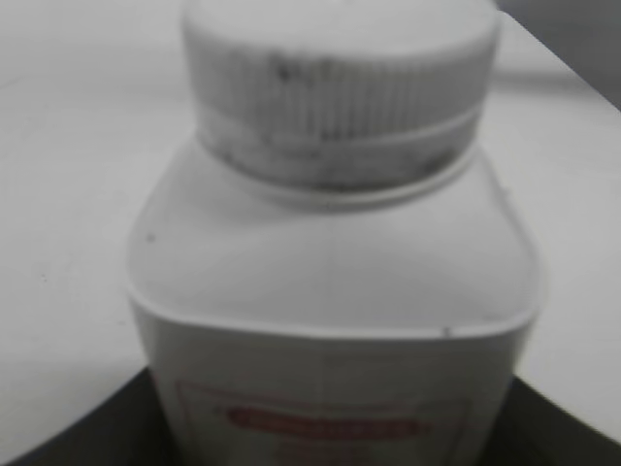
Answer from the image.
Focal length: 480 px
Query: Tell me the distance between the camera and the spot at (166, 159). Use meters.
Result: 0.25
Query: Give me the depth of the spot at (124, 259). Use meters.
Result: 0.19
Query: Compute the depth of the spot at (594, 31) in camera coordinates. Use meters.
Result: 0.60
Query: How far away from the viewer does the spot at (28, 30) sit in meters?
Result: 0.40
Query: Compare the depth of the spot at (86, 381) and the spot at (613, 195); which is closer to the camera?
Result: spot at (86, 381)
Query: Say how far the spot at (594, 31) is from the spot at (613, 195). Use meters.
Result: 0.47
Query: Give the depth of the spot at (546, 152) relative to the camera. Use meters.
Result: 0.28
